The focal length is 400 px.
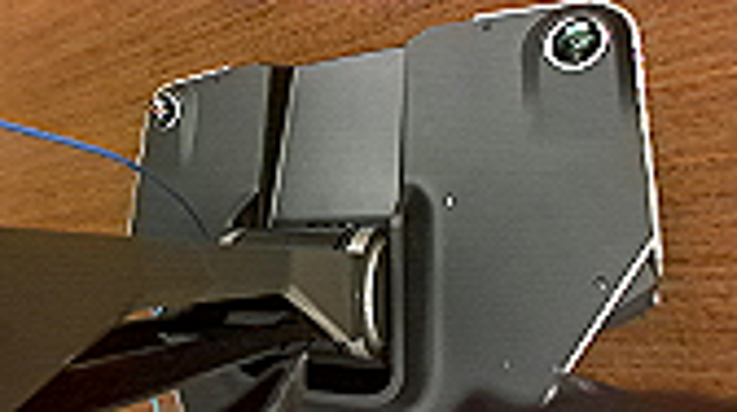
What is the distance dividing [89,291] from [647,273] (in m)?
0.409

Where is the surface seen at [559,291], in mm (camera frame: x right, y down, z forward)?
(177, 80, 367)

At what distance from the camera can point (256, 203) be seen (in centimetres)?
50.4

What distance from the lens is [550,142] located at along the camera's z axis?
39.3 cm

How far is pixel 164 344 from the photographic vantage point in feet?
0.721

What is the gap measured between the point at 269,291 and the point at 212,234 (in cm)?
30.4

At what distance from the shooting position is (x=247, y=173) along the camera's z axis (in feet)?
1.691

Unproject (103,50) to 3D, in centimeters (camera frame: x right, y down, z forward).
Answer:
(-58.3, -34.4, 87.3)

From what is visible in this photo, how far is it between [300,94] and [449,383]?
41.2 cm

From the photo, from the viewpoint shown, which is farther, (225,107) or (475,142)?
(225,107)

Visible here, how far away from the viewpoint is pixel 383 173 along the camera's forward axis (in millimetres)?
479

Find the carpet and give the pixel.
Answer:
[76,67]

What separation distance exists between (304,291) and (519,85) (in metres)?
0.305

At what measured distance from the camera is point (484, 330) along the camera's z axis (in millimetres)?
377

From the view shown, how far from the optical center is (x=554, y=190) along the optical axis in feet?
1.262

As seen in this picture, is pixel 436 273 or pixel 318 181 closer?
pixel 436 273

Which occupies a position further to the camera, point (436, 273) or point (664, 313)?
point (664, 313)

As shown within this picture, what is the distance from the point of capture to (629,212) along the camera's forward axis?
1.180 ft
